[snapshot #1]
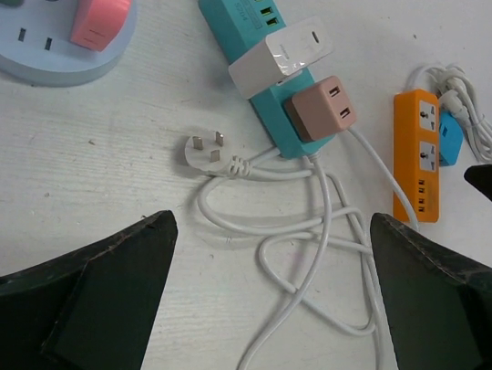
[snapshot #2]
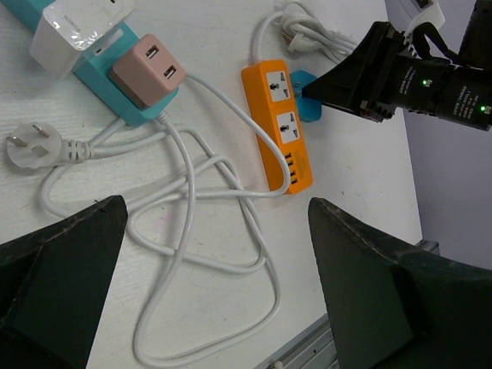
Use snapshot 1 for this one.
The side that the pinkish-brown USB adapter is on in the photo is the right.
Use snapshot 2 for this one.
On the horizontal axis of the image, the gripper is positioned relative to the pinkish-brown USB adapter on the right.
